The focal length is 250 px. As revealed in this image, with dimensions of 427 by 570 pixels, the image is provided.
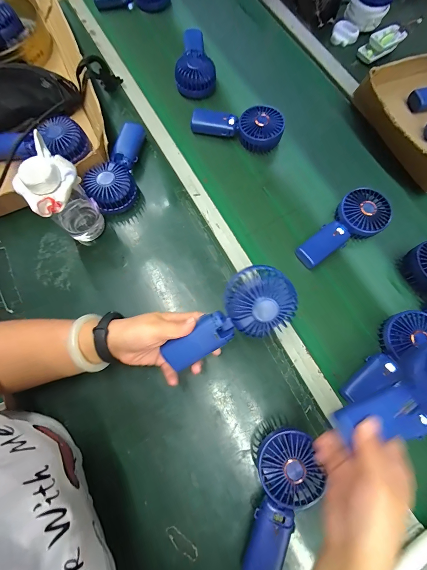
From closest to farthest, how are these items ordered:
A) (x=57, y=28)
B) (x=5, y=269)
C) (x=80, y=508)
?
(x=80, y=508)
(x=5, y=269)
(x=57, y=28)

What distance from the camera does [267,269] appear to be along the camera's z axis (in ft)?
1.02

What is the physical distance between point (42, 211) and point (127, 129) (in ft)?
0.81

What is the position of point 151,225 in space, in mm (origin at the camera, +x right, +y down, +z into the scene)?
(-111, -106, 456)

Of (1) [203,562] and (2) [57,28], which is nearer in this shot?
(1) [203,562]

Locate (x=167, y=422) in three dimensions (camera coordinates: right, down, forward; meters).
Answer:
(-0.068, 0.203, 0.374)

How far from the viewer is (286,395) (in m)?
0.38

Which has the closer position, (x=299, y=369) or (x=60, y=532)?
(x=60, y=532)

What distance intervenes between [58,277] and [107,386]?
20.1 centimetres

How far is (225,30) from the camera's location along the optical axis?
0.69m

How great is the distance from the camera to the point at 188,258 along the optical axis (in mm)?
442

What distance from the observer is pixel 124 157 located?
0.46m

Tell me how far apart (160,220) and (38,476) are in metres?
0.37

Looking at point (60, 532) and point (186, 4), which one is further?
point (186, 4)

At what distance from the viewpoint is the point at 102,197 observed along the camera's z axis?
43.0cm

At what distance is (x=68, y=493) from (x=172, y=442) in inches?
6.36

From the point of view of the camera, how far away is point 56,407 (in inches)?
14.63

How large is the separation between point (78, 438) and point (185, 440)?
15.5 cm

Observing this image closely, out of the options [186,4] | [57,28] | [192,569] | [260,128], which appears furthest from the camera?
[186,4]

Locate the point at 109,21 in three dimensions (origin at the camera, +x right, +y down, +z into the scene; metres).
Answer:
(-0.252, -0.640, 0.615)

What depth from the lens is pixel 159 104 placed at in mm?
855

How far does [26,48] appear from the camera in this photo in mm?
500

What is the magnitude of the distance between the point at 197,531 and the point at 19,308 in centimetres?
42.0
